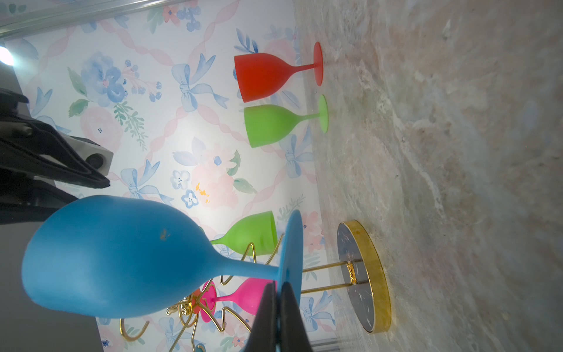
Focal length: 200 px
### What's the z-distance of the spot at pixel (383,90) from the camera? Report lengths in metres.
I'd say 0.190 m.

### Looking at this photo, would you say the spot at pixel (271,286) is nearer to the camera than the spot at pixel (307,189)? Answer yes or no.
yes

### Which is the more distant of the spot at pixel (123,280) and the spot at pixel (47,166)?
My answer is the spot at pixel (47,166).

### which is nearer, the spot at pixel (280,35) or the spot at pixel (86,278)
Pretty sure it's the spot at pixel (86,278).

### Any idea how far the spot at pixel (47,166) is from the spot at pixel (123,280)? Report lengths in metres.
Somewhere around 0.096 m.

### How much is the distance from the spot at pixel (86,278) to the spot at pixel (271,286)? Report lengths in metres.
My estimate is 0.111 m.

